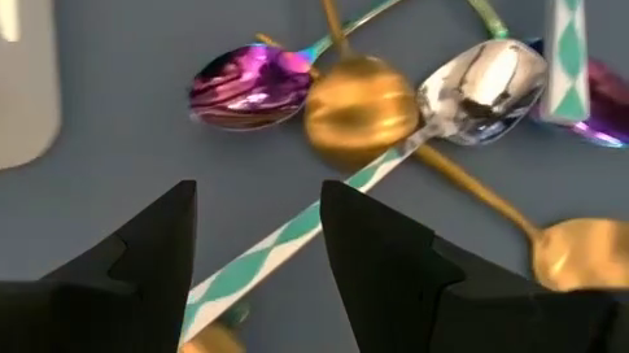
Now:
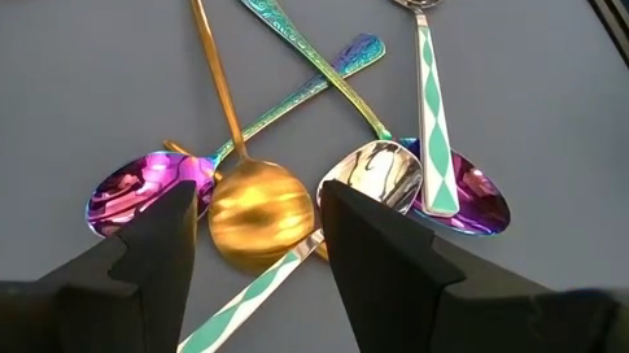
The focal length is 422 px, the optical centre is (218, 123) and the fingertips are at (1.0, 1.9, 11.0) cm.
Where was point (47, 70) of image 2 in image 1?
out of view
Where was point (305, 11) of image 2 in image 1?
out of view
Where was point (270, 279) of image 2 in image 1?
[368, 177]
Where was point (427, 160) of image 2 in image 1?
[554, 62]
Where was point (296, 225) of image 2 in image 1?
[396, 125]
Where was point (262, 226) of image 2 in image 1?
[359, 125]
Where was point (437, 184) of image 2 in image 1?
[564, 89]
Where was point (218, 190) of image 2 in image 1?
[315, 85]
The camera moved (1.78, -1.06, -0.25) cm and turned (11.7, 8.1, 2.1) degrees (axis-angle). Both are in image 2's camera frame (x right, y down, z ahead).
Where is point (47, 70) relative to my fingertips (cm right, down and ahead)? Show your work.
Match in image 1: out of view, so can't triangulate
Depth by eye ≈ 24.6 cm
Right of the camera = (x - centre x) * depth / focal length = (47 - 218) * 24.6 / 422 = -10.0 cm
Down from the camera = (y - centre y) * depth / focal length = (70 - 123) * 24.6 / 422 = -3.1 cm
Offset = (right, down, depth) - fingertips = (-10.0, -3.1, 24.6) - (1.0, 1.9, 11.0) = (-11.0, -5.0, 13.6) cm
Is that point where the fingertips would close? no
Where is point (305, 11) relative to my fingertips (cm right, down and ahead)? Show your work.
Match in image 1: out of view, so can't triangulate
Depth by eye ≈ 27.9 cm
Right of the camera = (x - centre x) * depth / focal length = (305 - 218) * 27.9 / 422 = 5.8 cm
Down from the camera = (y - centre y) * depth / focal length = (11 - 123) * 27.9 / 422 = -7.4 cm
Offset = (right, down, depth) - fingertips = (5.8, -7.4, 27.9) - (1.0, 1.9, 11.0) = (4.8, -9.3, 16.9) cm
Is that point where the fingertips would close? no
